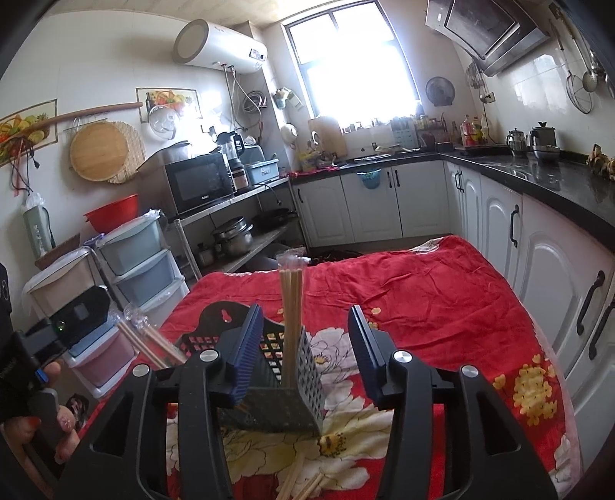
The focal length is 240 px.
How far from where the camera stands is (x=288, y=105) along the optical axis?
2.125 metres

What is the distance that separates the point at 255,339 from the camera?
0.328 ft

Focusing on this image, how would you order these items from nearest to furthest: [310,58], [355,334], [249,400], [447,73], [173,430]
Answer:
[355,334], [249,400], [173,430], [447,73], [310,58]

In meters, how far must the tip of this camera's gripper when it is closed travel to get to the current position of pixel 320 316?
0.305

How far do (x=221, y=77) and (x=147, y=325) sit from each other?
2326mm

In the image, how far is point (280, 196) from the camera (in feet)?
6.649

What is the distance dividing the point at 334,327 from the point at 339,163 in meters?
1.943

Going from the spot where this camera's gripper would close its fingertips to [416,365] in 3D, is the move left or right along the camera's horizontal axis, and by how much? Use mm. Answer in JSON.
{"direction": "right", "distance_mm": 38}

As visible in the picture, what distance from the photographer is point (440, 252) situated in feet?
1.583

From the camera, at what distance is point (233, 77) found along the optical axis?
1559 millimetres

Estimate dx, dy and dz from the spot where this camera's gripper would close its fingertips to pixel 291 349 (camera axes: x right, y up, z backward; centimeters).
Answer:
(-1.5, -6.1, -9.6)

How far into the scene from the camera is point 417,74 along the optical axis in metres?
1.551

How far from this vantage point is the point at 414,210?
5.460 ft

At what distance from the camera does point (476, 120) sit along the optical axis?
4.328ft

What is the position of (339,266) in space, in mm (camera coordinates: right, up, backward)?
(84, -32, -569)

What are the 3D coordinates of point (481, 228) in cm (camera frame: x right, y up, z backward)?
(78.4, 10.9, -83.6)

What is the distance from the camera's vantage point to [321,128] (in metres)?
2.125

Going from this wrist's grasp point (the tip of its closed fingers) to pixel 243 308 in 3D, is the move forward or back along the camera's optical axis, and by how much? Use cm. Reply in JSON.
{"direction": "forward", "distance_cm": 11.3}

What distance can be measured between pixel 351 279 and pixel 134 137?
1.439 metres

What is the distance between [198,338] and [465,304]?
40.3 cm

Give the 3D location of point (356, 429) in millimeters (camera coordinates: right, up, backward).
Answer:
(56, -192, -199)

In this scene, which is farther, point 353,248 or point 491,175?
point 353,248

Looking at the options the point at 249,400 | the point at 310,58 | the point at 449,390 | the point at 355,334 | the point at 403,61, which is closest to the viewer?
the point at 449,390

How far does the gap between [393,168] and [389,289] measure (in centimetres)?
143.8

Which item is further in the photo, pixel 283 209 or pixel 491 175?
pixel 283 209

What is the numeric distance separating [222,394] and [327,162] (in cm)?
221.7

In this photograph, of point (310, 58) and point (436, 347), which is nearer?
point (436, 347)
